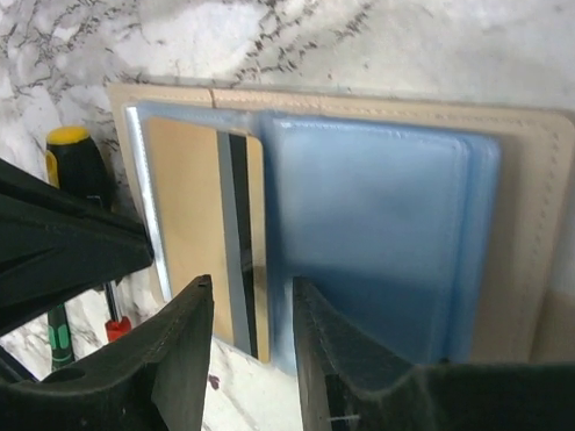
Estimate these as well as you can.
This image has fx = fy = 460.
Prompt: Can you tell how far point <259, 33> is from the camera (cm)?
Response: 13.4 cm

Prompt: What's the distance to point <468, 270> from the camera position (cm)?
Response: 10.9 cm

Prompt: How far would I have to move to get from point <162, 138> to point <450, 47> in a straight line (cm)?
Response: 10.1 cm

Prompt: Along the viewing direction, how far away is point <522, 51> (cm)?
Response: 9.6 cm

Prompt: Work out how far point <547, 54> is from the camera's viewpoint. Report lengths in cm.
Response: 9.3 cm

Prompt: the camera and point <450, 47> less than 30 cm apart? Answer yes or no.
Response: yes

